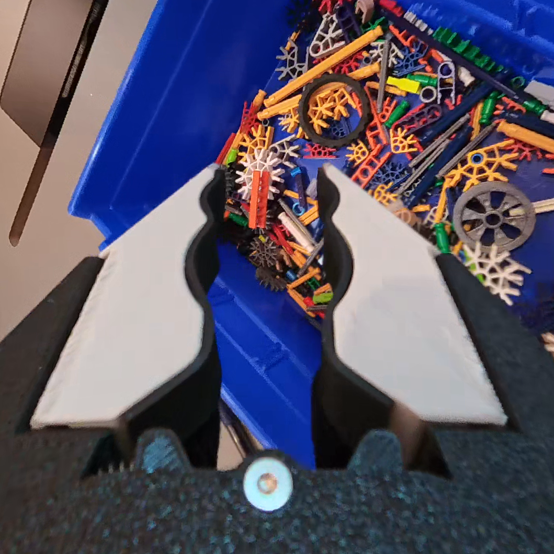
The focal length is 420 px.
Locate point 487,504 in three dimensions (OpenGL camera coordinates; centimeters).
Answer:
(2.5, -2.6, -5.4)

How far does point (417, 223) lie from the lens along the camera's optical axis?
0.791 ft

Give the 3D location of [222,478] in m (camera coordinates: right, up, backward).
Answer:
(-0.007, -0.024, -0.056)

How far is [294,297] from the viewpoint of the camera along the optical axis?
28.7cm

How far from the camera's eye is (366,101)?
0.771 feet

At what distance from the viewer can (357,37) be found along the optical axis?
23.8 centimetres

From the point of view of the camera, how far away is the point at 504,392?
2.72 inches

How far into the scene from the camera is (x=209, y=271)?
10.7 cm

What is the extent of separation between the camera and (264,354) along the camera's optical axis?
0.782 feet

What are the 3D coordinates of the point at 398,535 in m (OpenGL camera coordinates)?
(0.014, -0.028, -0.052)

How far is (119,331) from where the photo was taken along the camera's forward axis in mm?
78

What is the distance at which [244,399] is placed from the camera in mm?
211
